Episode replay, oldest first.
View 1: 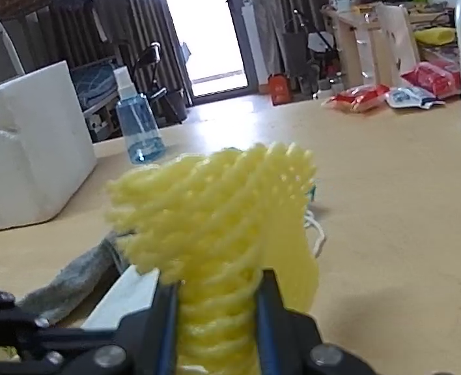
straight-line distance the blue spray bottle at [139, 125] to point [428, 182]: 34.5 cm.
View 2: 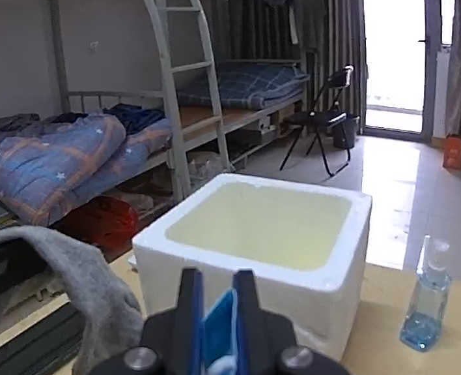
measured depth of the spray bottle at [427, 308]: 36.3 cm.
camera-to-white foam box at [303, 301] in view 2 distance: 26.7 cm.
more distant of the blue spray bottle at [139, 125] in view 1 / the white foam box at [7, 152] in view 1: The blue spray bottle.
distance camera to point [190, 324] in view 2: 8.8 cm.
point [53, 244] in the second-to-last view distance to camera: 36.1 cm.
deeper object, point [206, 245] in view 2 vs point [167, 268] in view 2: Point [206, 245] in view 2.
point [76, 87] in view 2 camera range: 259.8 cm.
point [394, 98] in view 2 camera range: 346.0 cm.
